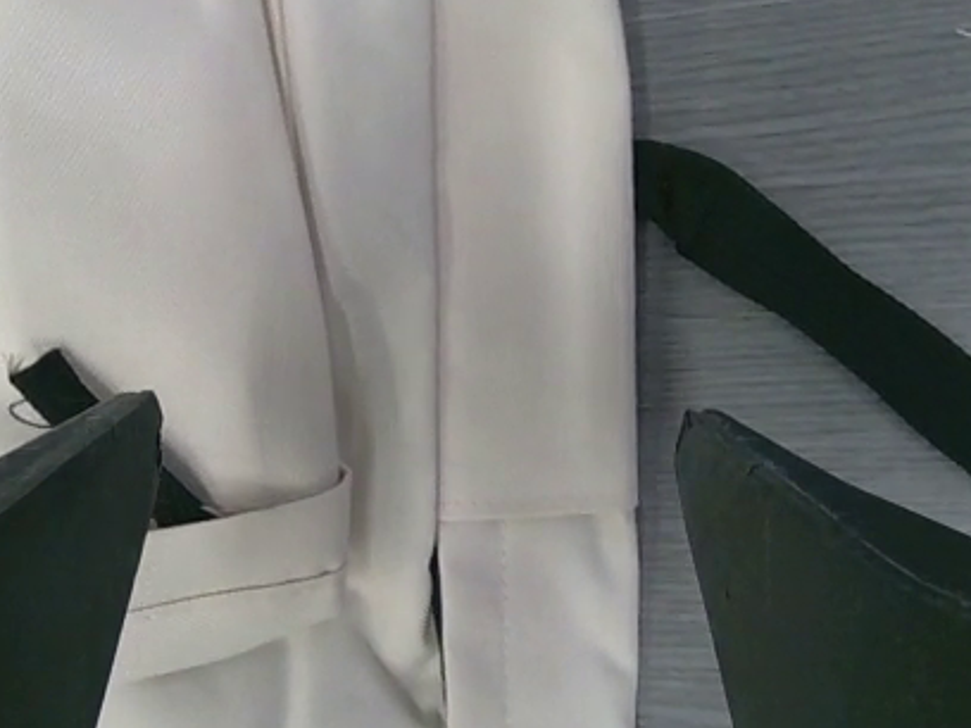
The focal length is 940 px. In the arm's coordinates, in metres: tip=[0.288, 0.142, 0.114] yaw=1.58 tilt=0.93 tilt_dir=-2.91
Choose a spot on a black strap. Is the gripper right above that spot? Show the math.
Black strap: at (722, 224)
Spot straight below the gripper: (502, 393)
Offset right in the image ≈ 0.048 m
Offset up in the image ≈ 0.041 m
Image right, in the arm's axes = (cos(yaw), sin(yaw)) = (cos(1.58), sin(1.58)) = (-0.009, 1.000)
Image up, in the arm's axes = (-sin(yaw), cos(yaw)) = (-1.000, -0.009)
Move = offset right × image right + offset up × image up = 0.048 × (-0.009, 1.000) + 0.041 × (-1.000, -0.009) = (-0.041, 0.048) m
Goal = tip + move = (0.288, 0.142) + (-0.041, 0.048) = (0.247, 0.190) m
Length of the move = √((-0.041)² + 0.048²) = 0.063 m
Lined up (within 0.02 m)? 0.063 ≥ 0.02, so no
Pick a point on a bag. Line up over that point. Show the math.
Bag: at (182, 70)
Spot straight below the gripper: (502, 393)
Offset right in the image ≈ -0.055 m
Offset up in the image ≈ 0.067 m
Image right, in the arm's axes = (cos(yaw), sin(yaw)) = (cos(1.58), sin(1.58)) = (-0.009, 1.000)
Image up, in the arm's axes = (-sin(yaw), cos(yaw)) = (-1.000, -0.009)
Move = offset right × image right + offset up × image up = -0.055 × (-0.009, 1.000) + 0.067 × (-1.000, -0.009) = (-0.067, -0.056) m
Goal = tip + move = (0.288, 0.142) + (-0.067, -0.056) = (0.221, 0.086) m
Length of the move = √((-0.067)² + (-0.056)²) = 0.087 m
Already lined up (within 0.02 m)? 0.087 ≥ 0.02, so no
